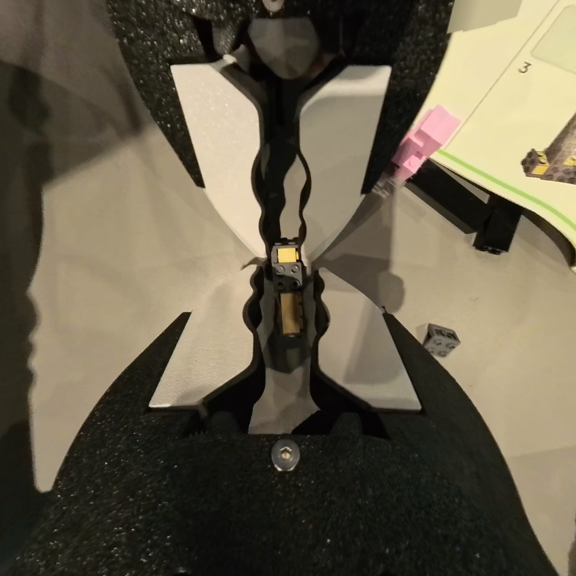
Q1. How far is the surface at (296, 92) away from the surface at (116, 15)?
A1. 4in

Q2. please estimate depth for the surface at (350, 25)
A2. 3in

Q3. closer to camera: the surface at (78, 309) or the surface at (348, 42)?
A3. the surface at (348, 42)

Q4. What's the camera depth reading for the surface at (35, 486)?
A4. 7in

